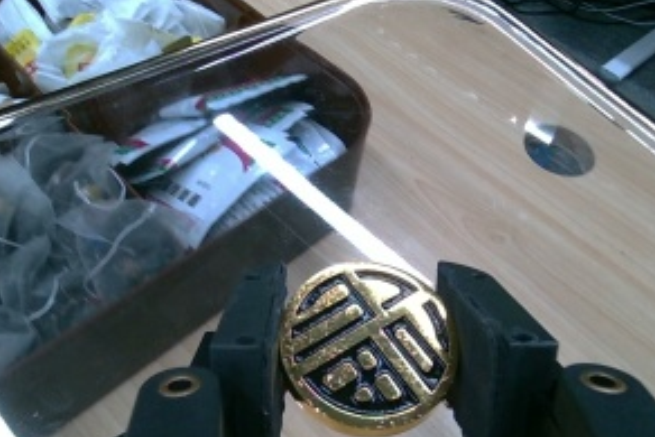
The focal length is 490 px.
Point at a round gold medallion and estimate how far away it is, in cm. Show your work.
Pixel: (364, 339)
Edge pixels: (347, 265), (386, 433)
Size in the image = sqrt((386 - 347)^2 + (433 - 265)^2) = 172 px
Actual size: about 3.2 cm
Distance = focal length * actual size / size in the image = 490 * 3.2 / 172 = 9.1 cm
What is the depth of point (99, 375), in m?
0.208
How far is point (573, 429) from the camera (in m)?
0.062
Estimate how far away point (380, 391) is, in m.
0.083
